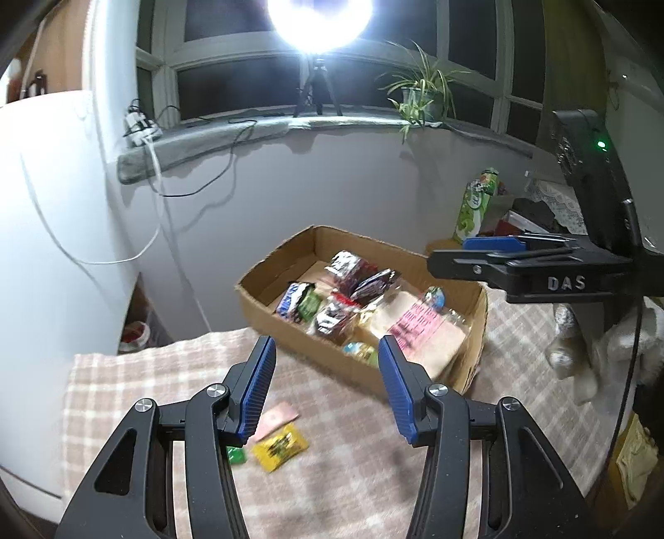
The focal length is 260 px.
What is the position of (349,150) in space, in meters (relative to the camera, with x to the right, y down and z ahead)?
(0.057, -0.324, 0.605)

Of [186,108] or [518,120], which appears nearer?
[186,108]

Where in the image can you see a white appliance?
(50, 216)

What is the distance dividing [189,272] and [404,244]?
0.71 metres

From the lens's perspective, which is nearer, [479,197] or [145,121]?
[145,121]

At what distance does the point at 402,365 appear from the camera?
90mm

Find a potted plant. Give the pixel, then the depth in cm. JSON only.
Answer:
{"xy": [419, 95], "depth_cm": 52.1}

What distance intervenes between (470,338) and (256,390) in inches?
9.74

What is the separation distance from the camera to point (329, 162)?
0.61 metres

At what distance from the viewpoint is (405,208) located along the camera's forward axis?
0.78m

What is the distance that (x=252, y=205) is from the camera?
0.61 meters

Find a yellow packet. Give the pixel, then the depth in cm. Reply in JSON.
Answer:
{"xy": [280, 448], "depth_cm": 18.5}

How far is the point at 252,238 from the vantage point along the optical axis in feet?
2.17

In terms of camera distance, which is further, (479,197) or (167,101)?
(167,101)

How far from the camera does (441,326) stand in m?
0.25

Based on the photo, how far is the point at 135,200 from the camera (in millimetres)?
476

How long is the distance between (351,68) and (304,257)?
4.247ft

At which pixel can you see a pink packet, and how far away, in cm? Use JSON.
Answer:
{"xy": [276, 419], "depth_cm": 21.1}

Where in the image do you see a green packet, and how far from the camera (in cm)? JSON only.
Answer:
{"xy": [237, 454], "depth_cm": 17.8}

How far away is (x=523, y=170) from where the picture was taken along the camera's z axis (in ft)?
2.83

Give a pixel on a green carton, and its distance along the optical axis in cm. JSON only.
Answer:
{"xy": [473, 207], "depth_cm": 81.0}

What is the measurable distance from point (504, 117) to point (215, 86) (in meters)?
2.12

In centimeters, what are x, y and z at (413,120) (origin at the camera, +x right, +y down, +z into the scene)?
(21.7, -39.2, 53.0)
